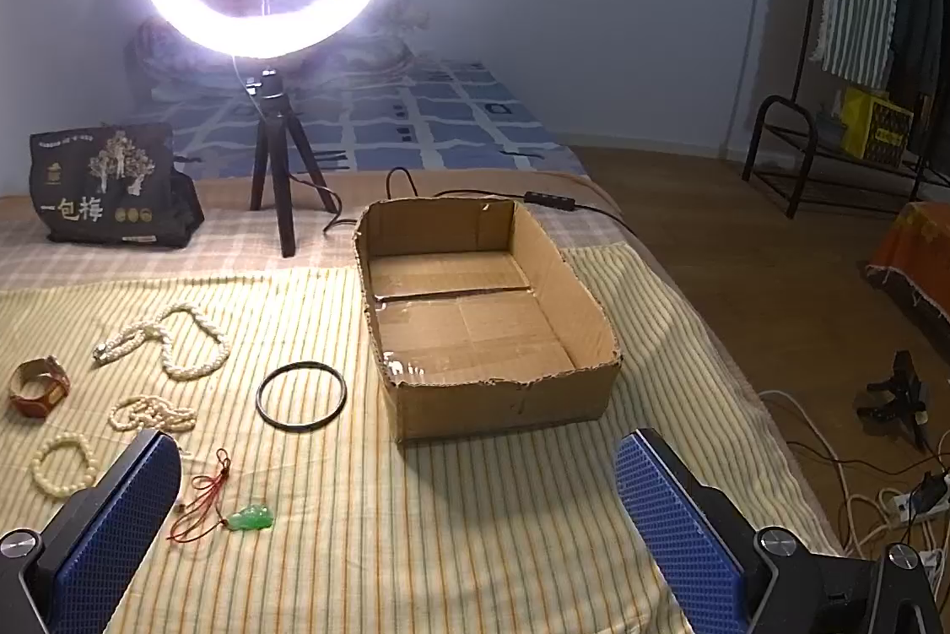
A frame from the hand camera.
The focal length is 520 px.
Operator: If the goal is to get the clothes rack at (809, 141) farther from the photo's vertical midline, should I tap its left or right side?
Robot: left
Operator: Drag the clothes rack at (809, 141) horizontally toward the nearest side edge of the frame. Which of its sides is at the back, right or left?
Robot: left
